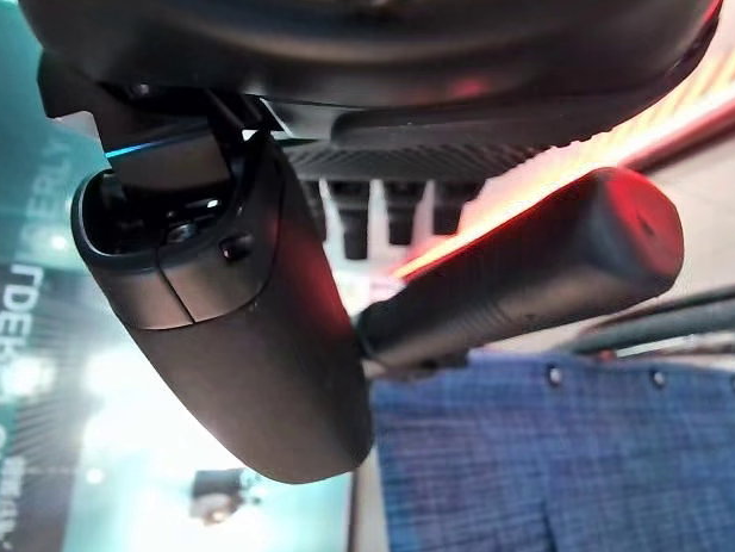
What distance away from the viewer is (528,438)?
0.720 ft

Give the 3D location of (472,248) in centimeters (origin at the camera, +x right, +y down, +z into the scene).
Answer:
(2.5, -0.7, 8.6)

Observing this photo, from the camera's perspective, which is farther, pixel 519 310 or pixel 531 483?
pixel 531 483

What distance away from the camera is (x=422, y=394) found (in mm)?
209

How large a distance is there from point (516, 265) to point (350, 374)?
0.043 meters

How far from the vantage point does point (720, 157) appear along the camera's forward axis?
2.222ft

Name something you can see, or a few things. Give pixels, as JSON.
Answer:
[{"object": "grip", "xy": [525, 283]}]

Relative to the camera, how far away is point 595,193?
65mm

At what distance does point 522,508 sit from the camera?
0.195 m

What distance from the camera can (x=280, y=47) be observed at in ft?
0.136

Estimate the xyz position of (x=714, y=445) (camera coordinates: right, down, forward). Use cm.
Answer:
(27.0, 13.2, 27.0)

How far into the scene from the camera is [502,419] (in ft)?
0.721

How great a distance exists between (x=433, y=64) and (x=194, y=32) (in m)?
0.028

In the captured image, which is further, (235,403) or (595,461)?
(595,461)

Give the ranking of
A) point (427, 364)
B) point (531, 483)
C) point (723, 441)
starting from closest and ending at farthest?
point (427, 364), point (531, 483), point (723, 441)

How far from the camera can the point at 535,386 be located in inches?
9.46

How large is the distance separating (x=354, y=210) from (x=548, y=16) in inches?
3.31

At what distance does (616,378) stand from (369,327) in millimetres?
255
